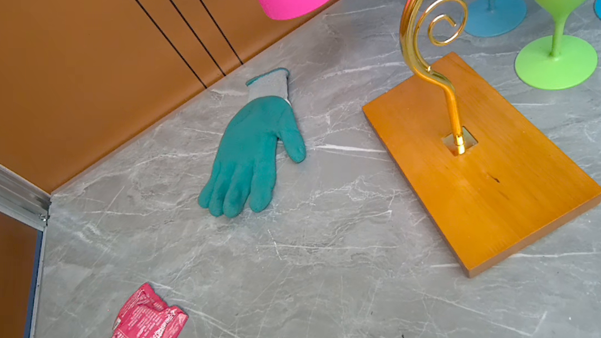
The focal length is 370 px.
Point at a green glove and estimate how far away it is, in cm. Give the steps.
Location: (245, 161)
Endpoints: (230, 217), (286, 99)
Apparent size = sqrt((286 - 230)**2 + (217 - 99)**2) = 131 px
Actual size ~ 16.5 cm
Distance from the camera = focal length * actual size / apparent size = 370 * 16.5 / 131 = 46.6 cm
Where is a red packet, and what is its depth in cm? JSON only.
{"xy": [148, 323], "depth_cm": 38.5}
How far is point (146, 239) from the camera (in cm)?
47.3
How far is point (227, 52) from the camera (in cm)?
62.0
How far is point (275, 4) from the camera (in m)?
0.27
